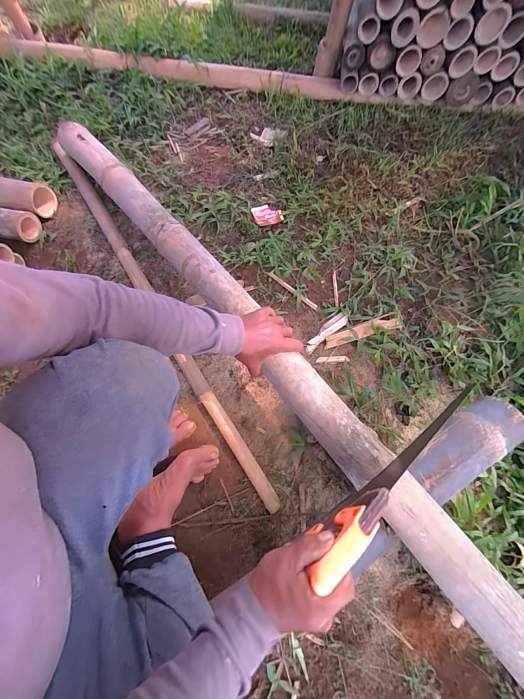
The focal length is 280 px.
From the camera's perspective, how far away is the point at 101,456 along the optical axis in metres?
0.273

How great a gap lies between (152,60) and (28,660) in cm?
154.6

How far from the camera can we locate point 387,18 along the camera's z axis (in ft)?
2.881

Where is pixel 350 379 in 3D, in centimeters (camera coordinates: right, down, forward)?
(22.3, 7.6, 70.0)

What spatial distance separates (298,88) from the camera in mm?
1069

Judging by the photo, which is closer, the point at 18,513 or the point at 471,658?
the point at 18,513

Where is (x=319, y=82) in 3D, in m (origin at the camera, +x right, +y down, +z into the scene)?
(0.223, -1.034, 1.079)

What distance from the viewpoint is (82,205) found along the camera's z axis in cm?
83.7

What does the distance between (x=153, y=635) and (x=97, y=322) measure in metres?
0.417

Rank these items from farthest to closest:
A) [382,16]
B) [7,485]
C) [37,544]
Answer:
[382,16], [37,544], [7,485]

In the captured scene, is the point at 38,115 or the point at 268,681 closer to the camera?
the point at 268,681

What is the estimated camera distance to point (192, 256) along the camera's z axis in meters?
0.605

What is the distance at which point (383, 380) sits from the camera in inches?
27.81

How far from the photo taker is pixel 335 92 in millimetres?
1069

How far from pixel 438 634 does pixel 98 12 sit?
229.3 centimetres

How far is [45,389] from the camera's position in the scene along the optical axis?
262mm

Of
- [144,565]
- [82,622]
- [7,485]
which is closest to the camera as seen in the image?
[7,485]

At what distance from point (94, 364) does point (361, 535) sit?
0.340 metres

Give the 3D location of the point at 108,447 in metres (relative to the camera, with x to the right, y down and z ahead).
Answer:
(-0.149, 0.095, 0.270)

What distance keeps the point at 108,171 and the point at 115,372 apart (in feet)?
2.337

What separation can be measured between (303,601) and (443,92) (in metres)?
1.530

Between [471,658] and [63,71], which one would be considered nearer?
[471,658]

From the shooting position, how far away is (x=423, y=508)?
1.401ft
